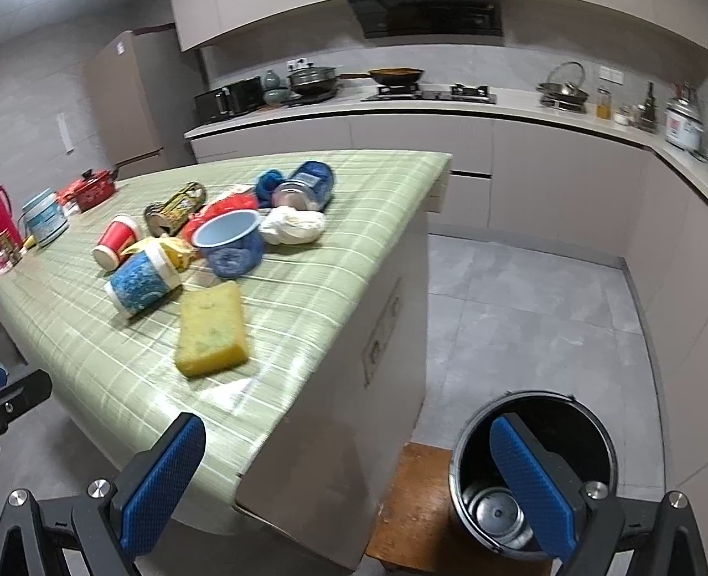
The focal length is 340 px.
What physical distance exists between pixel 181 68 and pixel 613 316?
10.652 feet

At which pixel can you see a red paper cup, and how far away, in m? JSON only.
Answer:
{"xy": [115, 241], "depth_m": 0.446}

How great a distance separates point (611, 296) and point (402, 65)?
71.79 inches

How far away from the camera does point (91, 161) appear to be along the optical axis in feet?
7.037

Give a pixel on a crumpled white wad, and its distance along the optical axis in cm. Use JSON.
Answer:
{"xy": [293, 227], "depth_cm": 38.3}

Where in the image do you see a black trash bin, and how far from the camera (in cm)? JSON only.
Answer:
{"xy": [584, 453], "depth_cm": 36.3}

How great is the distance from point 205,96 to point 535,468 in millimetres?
2655

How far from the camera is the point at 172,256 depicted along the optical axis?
0.400m

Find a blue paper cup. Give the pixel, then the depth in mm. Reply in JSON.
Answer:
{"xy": [145, 280], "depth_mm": 325}

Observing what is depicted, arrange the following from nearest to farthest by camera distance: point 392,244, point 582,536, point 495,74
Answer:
point 582,536
point 392,244
point 495,74

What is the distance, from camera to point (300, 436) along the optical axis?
27.9 cm

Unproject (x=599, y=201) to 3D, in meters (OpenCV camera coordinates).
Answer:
(1.261, -0.474, 1.385)

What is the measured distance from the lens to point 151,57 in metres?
1.706

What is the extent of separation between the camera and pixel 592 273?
61.10 inches

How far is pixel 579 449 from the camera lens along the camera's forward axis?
37.6 centimetres

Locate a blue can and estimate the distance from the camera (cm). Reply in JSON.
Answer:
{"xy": [309, 185], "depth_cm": 42.6}

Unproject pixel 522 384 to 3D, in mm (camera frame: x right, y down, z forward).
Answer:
(639, 350, 1135)

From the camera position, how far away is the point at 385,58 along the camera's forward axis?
1.847 m

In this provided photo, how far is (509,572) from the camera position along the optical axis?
1.248 ft

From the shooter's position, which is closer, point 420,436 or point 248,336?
point 248,336

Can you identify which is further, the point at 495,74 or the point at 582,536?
the point at 495,74

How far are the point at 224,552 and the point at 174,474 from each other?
1.095m

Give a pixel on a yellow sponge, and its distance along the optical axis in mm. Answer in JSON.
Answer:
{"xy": [212, 330], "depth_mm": 276}
